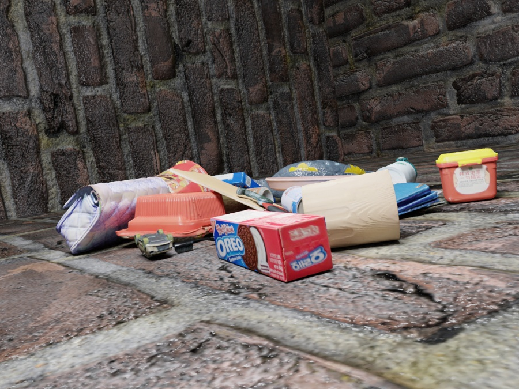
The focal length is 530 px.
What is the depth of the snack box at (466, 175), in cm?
85.7
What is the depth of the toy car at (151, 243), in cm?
76.0
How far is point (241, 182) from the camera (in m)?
1.15
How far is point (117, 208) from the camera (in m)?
0.91
